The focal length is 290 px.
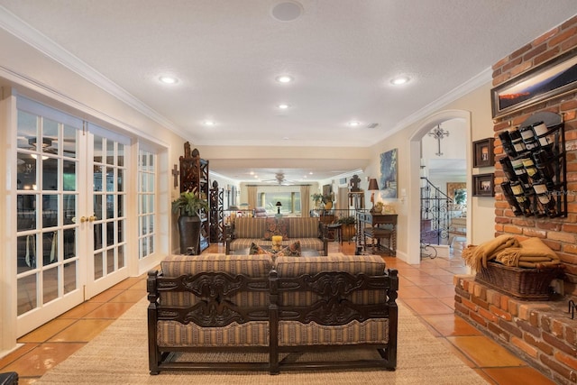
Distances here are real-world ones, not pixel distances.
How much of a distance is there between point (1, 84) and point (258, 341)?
2541 mm

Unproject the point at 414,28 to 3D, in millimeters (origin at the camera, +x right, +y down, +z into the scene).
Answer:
(937, -1222, 2143)

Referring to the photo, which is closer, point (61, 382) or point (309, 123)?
point (61, 382)

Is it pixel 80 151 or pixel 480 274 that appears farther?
pixel 80 151

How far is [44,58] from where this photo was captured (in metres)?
2.32

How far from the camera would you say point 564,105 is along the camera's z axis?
209 centimetres

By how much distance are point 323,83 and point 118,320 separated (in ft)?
10.3

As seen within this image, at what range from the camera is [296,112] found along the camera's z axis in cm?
431

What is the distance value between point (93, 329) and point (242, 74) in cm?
274

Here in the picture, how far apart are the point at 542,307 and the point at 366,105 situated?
115 inches

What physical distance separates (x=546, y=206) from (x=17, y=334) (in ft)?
13.9

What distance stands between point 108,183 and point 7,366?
2079mm

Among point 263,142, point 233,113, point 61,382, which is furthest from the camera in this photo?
point 263,142

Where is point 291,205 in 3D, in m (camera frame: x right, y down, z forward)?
(0.19, 0.77, 17.45)

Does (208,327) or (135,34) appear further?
(135,34)

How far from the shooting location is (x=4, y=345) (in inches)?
82.7

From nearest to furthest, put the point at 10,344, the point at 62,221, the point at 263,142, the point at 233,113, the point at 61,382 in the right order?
the point at 61,382
the point at 10,344
the point at 62,221
the point at 233,113
the point at 263,142

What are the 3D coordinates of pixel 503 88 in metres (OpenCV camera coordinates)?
(1.94, -0.94, 2.60)

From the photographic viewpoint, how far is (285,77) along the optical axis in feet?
9.85

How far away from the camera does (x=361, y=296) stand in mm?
1849

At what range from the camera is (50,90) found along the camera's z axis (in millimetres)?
2373

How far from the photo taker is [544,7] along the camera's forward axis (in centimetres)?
191

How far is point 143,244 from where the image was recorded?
4.45m
